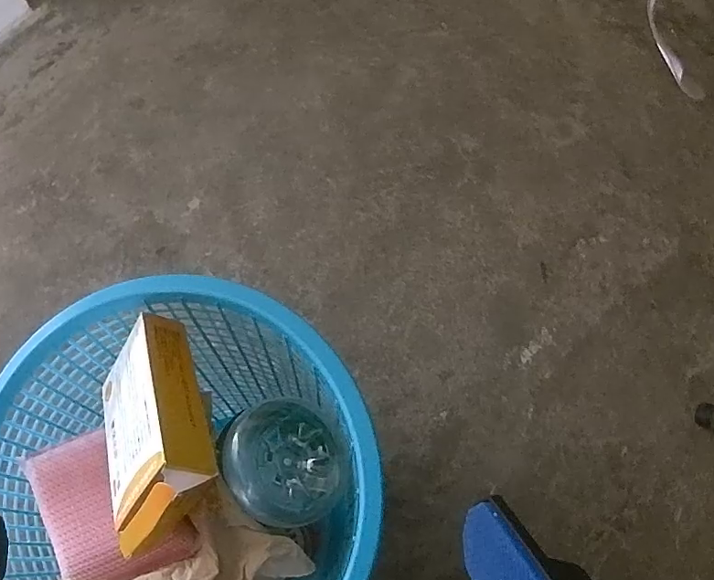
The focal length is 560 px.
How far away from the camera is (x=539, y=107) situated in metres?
0.61

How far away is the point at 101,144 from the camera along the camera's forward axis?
25.77 inches

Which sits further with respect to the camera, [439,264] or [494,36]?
[494,36]

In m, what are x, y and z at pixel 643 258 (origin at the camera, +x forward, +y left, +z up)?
(0.519, -0.293, 0.040)

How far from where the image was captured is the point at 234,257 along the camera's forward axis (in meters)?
0.56

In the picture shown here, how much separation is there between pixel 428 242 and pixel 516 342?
0.13m

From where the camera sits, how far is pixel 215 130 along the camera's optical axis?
639 millimetres

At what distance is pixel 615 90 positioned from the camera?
0.62 metres

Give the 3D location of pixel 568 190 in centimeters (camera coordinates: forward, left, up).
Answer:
(56.0, -22.5, 10.7)

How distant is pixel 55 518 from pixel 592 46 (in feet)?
2.56

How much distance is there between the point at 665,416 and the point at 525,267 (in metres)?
0.19

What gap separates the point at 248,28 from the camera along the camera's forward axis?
0.72m

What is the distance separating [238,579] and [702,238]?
55.4 centimetres

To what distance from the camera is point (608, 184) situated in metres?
0.56

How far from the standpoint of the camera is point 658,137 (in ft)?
1.92

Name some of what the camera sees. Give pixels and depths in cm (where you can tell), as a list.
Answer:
- clear round lid (283, 463)
- floor (329, 116): 63.0 cm

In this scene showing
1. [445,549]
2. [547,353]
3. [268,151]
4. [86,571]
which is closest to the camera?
[86,571]
